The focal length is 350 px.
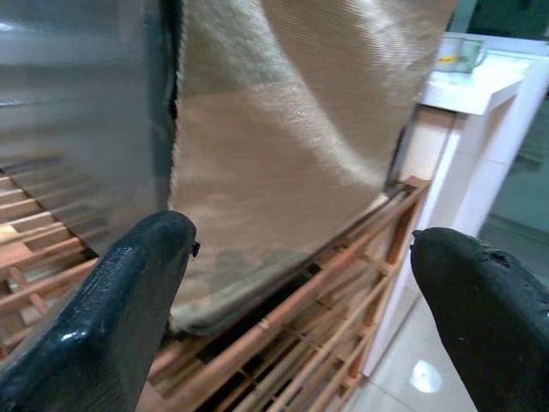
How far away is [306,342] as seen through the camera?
1.719 feet

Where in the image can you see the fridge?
(78, 112)

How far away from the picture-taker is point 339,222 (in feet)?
1.190

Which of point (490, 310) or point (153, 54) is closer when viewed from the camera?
point (490, 310)

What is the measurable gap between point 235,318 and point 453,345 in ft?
0.685

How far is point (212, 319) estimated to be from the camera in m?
0.251

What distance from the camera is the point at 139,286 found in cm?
6.7

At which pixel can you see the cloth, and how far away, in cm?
[292, 129], 23.0 cm

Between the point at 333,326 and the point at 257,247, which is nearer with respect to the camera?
the point at 257,247

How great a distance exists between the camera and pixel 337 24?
0.224 m

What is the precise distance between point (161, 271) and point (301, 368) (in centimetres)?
48.6

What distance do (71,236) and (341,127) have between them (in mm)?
301

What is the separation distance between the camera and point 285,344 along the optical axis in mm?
516

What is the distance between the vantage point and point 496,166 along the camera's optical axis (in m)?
0.978

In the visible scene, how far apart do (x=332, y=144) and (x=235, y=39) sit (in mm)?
134

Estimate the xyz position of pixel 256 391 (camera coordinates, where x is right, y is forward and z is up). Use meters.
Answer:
(-0.021, 0.438, -0.243)

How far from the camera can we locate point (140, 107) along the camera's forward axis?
18.1 cm

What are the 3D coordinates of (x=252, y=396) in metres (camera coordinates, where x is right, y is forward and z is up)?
(-0.025, 0.432, -0.246)

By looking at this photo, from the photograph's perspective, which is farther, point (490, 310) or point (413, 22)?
point (413, 22)
